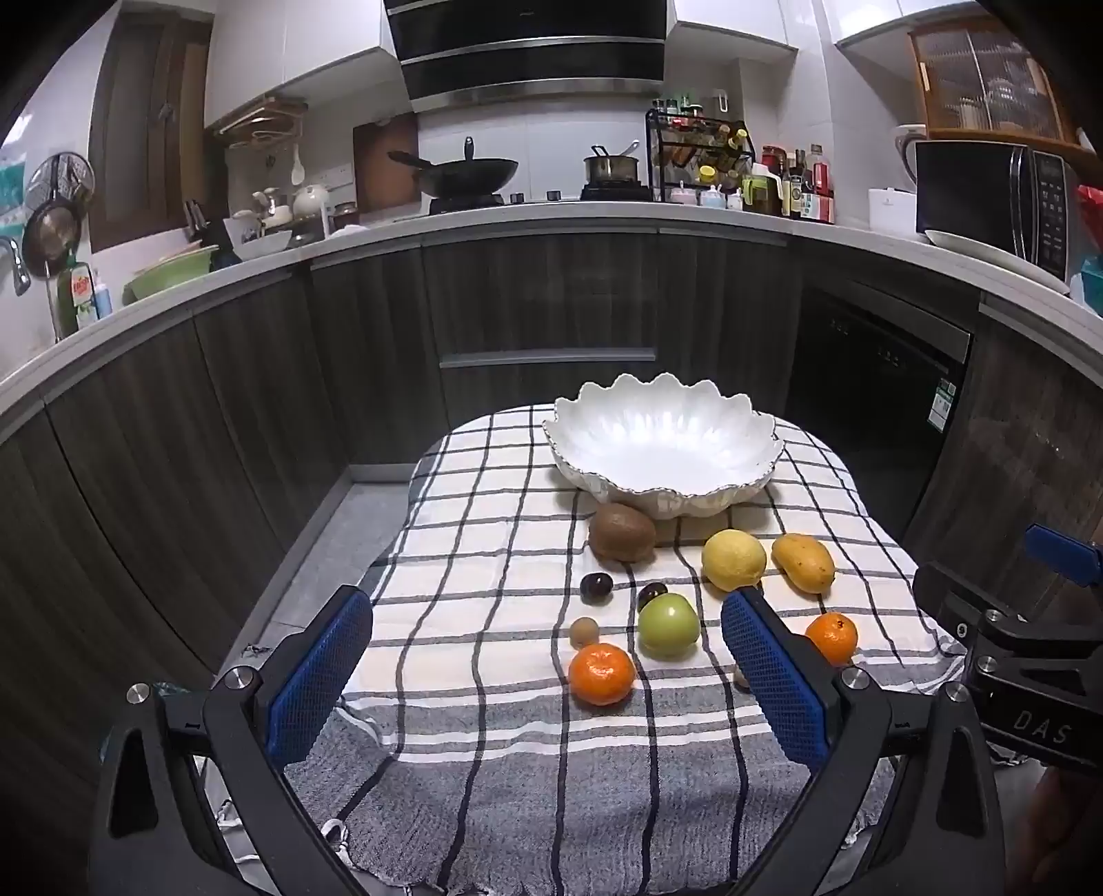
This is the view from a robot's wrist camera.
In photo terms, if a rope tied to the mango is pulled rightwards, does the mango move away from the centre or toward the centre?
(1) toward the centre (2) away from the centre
2
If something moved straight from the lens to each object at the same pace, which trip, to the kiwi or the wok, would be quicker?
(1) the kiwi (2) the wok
1
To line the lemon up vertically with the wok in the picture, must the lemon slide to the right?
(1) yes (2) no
2
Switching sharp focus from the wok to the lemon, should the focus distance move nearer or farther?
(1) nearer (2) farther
1
